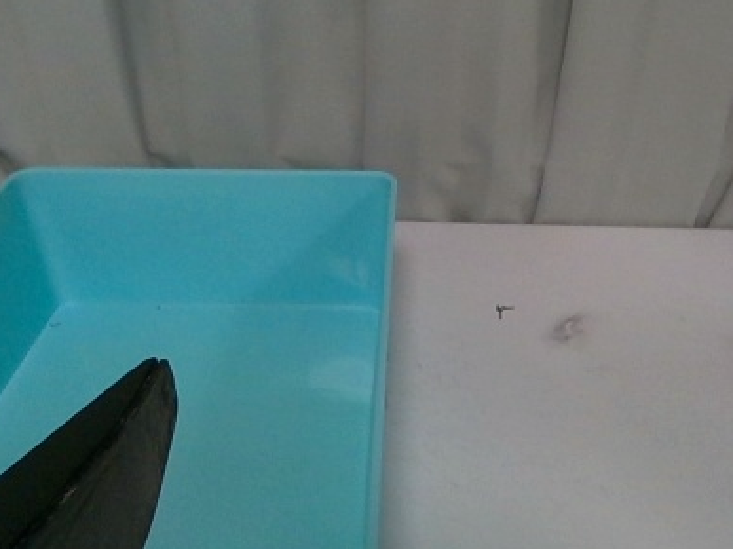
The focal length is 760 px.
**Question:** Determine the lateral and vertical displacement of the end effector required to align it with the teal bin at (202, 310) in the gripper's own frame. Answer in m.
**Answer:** left 0.142, down 0.248

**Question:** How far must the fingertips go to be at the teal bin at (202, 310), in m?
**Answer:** 0.436

